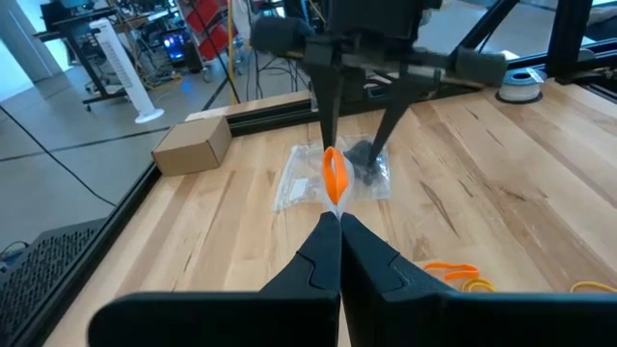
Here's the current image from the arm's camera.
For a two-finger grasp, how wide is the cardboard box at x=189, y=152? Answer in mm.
137 mm

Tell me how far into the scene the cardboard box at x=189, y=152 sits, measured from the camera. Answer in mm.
517 mm

